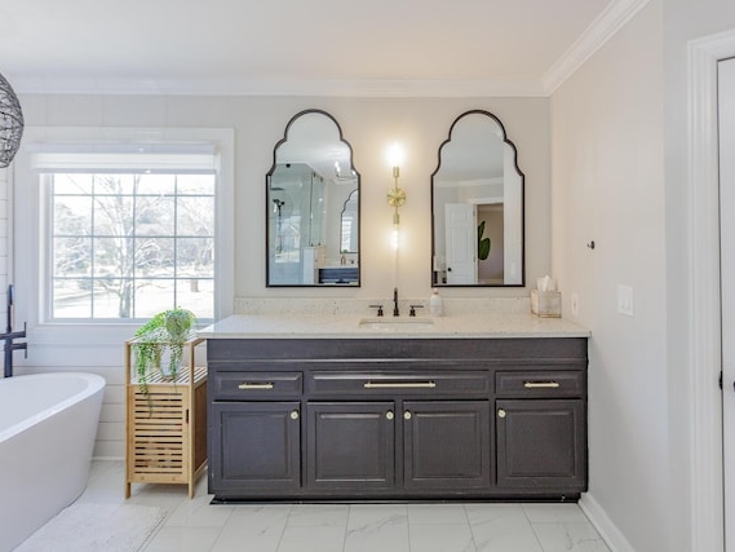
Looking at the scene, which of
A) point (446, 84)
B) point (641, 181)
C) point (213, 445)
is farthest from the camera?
point (446, 84)

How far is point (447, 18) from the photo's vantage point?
85.1 inches

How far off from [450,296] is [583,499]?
1.33 meters

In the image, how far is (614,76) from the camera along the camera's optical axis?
213 cm

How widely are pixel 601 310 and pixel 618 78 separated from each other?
108cm

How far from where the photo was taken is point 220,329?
2.44 m

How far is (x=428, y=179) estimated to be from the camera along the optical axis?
299cm

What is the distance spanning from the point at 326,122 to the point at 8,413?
263 centimetres

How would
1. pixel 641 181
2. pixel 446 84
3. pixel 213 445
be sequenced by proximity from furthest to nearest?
pixel 446 84 → pixel 213 445 → pixel 641 181

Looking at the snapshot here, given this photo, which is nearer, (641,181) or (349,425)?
(641,181)

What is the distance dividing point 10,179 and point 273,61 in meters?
1.89

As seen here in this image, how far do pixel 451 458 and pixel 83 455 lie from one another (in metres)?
2.03

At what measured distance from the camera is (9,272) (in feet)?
9.56

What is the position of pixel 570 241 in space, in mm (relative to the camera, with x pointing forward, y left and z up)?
(2674, -1174, 203)

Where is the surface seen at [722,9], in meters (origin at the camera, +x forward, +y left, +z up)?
(1.60, -1.22, 0.91)

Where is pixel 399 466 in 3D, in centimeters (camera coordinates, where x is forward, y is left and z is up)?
(238, -17, -99)

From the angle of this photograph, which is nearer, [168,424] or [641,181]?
[641,181]

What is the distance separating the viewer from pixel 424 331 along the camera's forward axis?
93.9 inches

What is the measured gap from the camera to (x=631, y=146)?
198 cm

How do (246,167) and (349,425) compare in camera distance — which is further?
(246,167)

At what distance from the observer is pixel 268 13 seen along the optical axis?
211 cm

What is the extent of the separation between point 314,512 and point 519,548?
39.6 inches

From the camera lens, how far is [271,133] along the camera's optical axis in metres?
2.97
